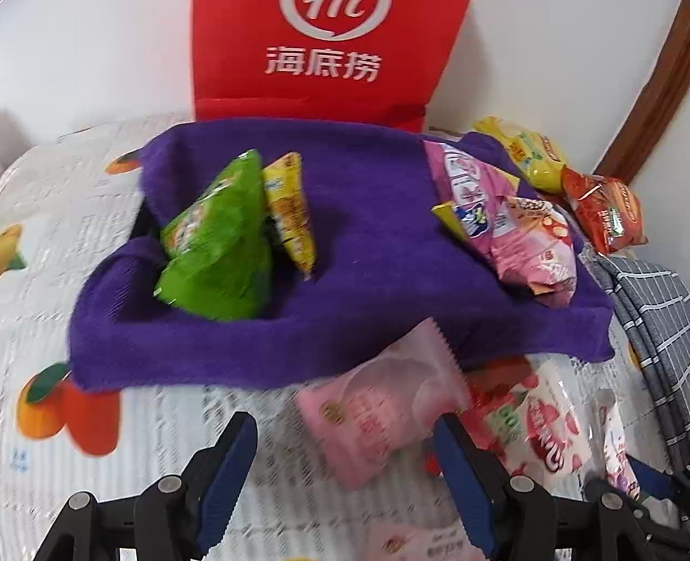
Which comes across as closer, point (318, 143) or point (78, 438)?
point (78, 438)

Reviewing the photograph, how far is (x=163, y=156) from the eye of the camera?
0.211m

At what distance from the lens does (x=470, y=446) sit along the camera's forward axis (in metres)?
0.084

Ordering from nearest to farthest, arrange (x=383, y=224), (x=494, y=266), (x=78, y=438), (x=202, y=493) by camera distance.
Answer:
(x=202, y=493) → (x=78, y=438) → (x=494, y=266) → (x=383, y=224)

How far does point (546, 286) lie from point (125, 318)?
22.8 cm

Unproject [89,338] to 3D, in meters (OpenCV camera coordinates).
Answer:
(-0.120, 0.021, 0.120)

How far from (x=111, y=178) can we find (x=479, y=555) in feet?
1.253

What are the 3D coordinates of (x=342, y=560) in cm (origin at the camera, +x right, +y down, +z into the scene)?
(-0.1, 12.4, 11.0)

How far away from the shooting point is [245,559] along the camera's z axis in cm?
10.3

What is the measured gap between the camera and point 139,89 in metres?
0.301

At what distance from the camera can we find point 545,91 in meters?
0.390

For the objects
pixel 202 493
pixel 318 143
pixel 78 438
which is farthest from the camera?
pixel 318 143

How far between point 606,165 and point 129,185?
768 mm

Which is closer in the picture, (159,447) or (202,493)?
(202,493)

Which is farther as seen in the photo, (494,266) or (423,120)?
(423,120)

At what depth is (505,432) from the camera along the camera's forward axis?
134 mm

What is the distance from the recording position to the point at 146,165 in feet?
0.690

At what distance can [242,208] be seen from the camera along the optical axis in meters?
0.148

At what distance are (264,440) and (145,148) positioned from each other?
0.250m

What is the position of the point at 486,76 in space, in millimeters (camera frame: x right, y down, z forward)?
(193, -295, 374)

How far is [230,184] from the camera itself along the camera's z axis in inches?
6.05

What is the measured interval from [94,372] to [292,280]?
0.122 metres

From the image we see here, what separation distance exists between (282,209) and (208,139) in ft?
0.456
